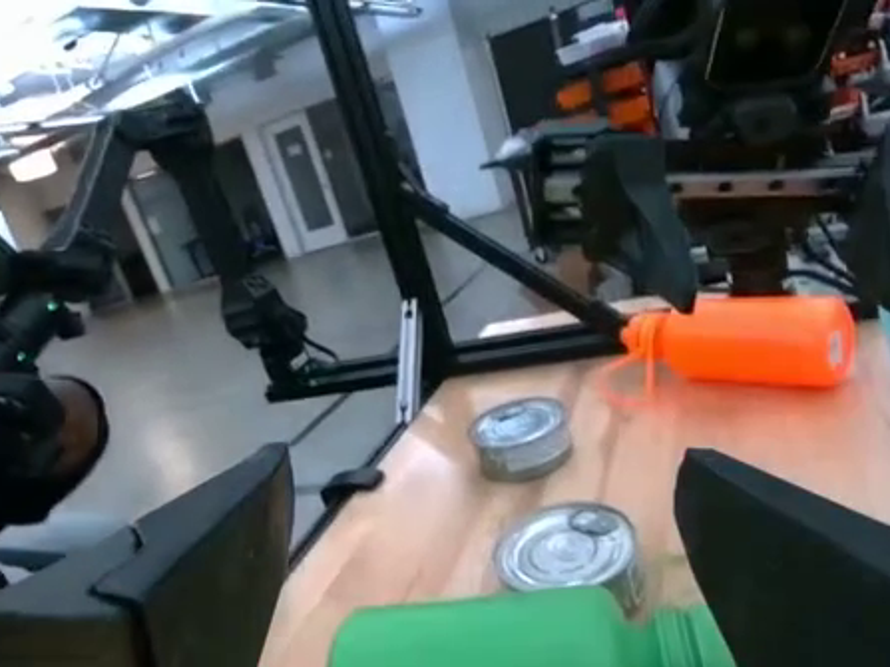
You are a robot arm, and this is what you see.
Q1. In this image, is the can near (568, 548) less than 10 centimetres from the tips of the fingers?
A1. Nope

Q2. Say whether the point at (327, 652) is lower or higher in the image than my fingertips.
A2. Lower

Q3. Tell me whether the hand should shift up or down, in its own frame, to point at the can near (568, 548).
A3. Down

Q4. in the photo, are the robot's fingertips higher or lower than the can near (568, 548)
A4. Higher

